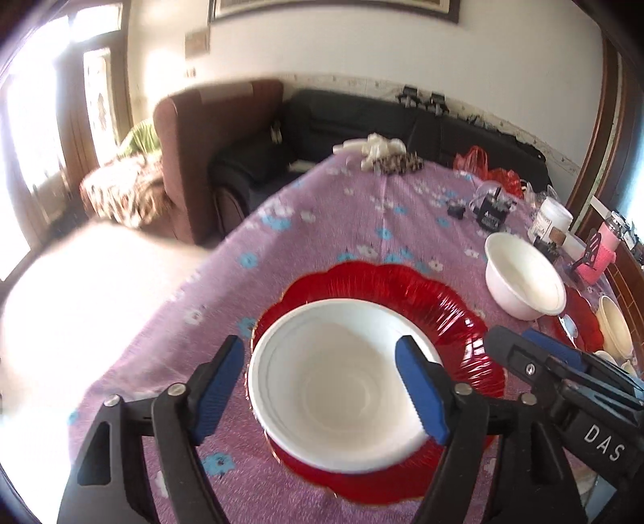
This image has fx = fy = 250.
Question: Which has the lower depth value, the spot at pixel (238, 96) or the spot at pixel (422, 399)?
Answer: spot at pixel (422, 399)

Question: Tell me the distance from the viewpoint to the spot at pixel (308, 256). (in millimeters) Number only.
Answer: 290

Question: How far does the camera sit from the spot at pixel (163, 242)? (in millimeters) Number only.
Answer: 1447

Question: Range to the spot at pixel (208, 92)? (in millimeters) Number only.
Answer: 897

